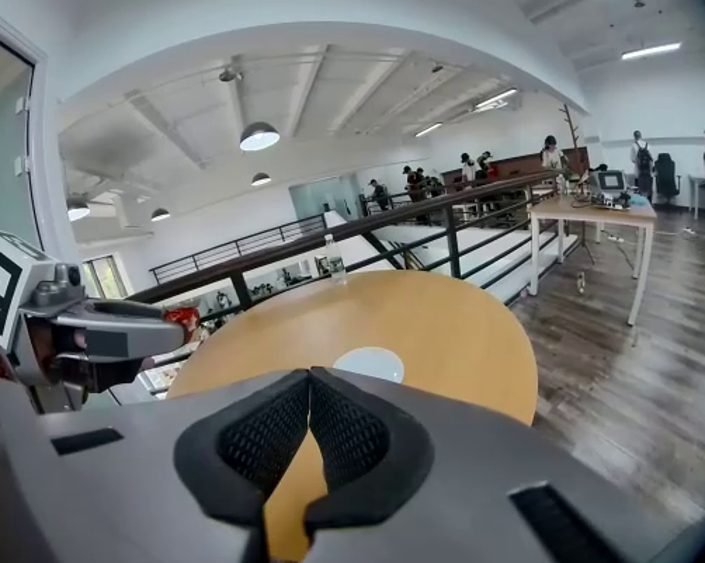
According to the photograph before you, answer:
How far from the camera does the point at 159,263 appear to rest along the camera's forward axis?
15.135ft

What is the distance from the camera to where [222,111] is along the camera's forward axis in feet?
9.473

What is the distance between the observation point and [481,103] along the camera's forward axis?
404.2 cm

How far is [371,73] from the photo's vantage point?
3.279 meters

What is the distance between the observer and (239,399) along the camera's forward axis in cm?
6.8

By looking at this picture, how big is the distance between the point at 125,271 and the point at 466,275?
23.795 ft

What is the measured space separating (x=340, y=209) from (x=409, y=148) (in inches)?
128.93

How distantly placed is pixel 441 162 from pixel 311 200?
4.378m

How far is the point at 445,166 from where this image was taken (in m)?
6.064

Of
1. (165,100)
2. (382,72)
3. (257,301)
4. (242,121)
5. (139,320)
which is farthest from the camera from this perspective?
(242,121)

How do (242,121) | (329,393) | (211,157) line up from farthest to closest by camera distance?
(211,157) > (242,121) > (329,393)

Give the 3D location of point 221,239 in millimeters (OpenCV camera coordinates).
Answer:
(-3665, -1154, 5151)

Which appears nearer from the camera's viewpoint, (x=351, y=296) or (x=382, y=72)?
(x=351, y=296)

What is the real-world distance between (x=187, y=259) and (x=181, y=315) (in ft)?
21.719

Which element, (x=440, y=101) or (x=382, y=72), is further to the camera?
(x=440, y=101)

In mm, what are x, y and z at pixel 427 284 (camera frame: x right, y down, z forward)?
(277, 12, 783)

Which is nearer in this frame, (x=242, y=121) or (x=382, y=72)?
(x=382, y=72)

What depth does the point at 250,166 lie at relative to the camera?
16.218ft

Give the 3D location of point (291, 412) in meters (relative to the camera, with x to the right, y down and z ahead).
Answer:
(-0.025, 0.059, 0.086)

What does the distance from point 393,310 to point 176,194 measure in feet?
21.986

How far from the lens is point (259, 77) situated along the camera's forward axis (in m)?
2.513

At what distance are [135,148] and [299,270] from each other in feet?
16.338

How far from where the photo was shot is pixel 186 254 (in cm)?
488.2
